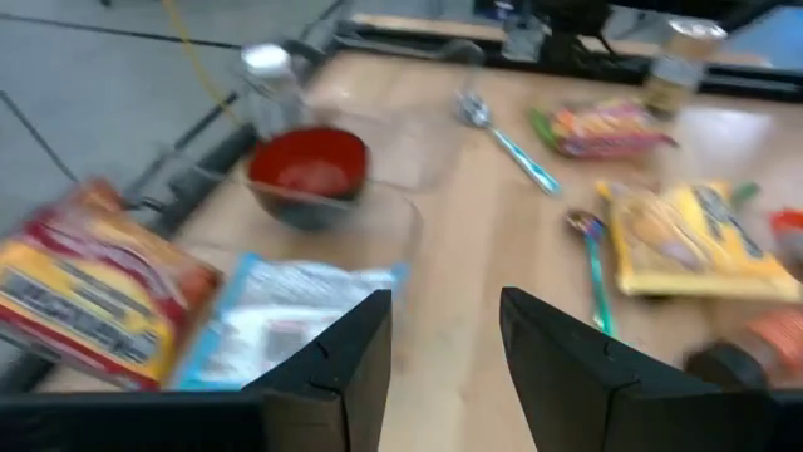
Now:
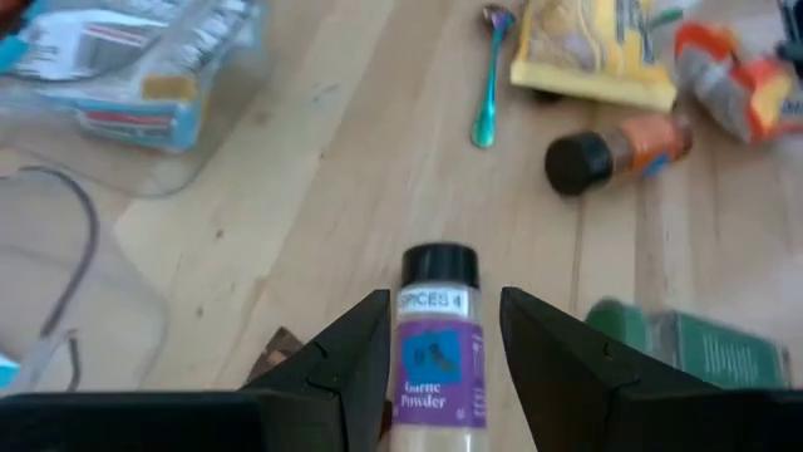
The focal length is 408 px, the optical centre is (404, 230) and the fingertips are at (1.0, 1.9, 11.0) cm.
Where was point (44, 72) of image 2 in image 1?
[233, 363]
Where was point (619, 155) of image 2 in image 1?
[767, 363]
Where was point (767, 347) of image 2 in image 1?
out of view
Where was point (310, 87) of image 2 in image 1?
[435, 323]
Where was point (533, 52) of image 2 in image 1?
[636, 261]
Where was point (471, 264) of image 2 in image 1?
out of view
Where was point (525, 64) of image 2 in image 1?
[632, 274]
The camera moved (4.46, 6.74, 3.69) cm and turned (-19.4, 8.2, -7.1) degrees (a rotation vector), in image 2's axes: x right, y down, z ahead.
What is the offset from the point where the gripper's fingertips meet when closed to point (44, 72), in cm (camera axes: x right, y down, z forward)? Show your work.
Same point in image 1: (233, 363)
Lens distortion: small
Without the rotation = (233, 363) rotated by (19.4, -8.2, 7.1) degrees = (161, 199)
Shift in y = 199 - 72 = 127 px
Pixels from centre = 199 - 230 = -31 px
Depth = (focal length × move down - pixels from centre × move ahead) / shift = (408 × 6.74 - (-31) × 3.69) / 127 = (2749.92 - (-114.39)) / 127 = 2864.31 / 127 = 22.6 cm
Right of the camera ≈ -20.2 cm
Down from the camera ≈ -8.8 cm
Offset = (right, down, depth) - fingertips = (-20.2, -8.8, 22.6) - (1.0, 1.9, 11.0) = (-21.2, -10.7, 11.6) cm
Between the fingers? no
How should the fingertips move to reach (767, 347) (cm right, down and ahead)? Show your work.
Same point in image 1: out of view, so can't triangulate
Estimated depth ≈ 22.7 cm
Right of the camera ≈ 20.5 cm
Down from the camera ≈ 6.6 cm
Offset = (right, down, depth) - fingertips = (20.5, 6.6, 22.7) - (1.0, 1.9, 11.0) = (19.5, 4.7, 11.7) cm
Between the fingers? no
